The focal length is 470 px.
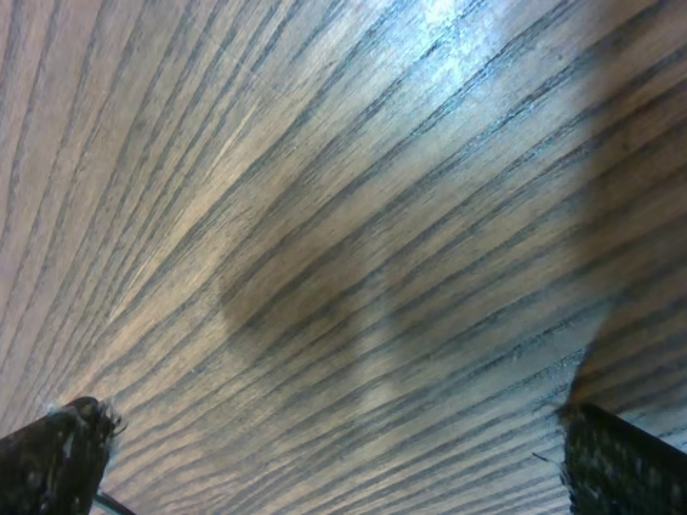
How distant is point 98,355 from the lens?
0.16 meters

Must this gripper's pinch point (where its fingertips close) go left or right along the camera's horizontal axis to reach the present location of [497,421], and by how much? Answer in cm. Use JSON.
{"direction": "right", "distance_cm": 3.6}

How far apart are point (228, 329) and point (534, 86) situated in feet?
0.32

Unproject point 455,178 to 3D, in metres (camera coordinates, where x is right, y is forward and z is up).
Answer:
(0.022, 0.089, 0.015)

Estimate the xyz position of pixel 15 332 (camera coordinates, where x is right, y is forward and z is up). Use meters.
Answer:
(-0.127, 0.178, -0.029)

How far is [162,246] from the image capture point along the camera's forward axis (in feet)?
0.42

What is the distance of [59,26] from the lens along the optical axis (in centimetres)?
11.1

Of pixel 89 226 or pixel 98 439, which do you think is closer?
pixel 98 439

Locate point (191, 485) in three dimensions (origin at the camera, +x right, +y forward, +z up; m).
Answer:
(-0.057, 0.174, -0.086)

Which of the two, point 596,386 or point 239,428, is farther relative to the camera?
point 239,428

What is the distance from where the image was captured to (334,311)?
0.11 meters

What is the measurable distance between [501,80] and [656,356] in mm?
60

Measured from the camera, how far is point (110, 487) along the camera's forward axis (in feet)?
0.66

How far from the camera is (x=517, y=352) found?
99mm

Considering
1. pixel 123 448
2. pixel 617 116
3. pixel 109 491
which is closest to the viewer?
pixel 617 116

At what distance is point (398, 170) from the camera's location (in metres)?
0.09

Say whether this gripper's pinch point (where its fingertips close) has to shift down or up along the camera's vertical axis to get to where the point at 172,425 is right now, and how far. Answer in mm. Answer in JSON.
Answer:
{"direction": "down", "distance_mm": 24}

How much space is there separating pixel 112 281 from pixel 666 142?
0.14 metres

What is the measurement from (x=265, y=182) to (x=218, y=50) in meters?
0.03

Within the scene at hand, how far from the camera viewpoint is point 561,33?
7.3cm

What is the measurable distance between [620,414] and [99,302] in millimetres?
148

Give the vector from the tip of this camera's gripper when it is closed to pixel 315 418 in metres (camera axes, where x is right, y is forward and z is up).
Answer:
(-0.008, 0.037, -0.011)

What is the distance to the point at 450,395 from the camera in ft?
0.36

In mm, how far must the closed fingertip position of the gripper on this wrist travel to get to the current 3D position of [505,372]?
38

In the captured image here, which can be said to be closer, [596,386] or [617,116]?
[617,116]

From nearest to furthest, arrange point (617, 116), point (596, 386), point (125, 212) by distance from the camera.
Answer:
point (617, 116)
point (596, 386)
point (125, 212)

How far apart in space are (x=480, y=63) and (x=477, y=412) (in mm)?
77
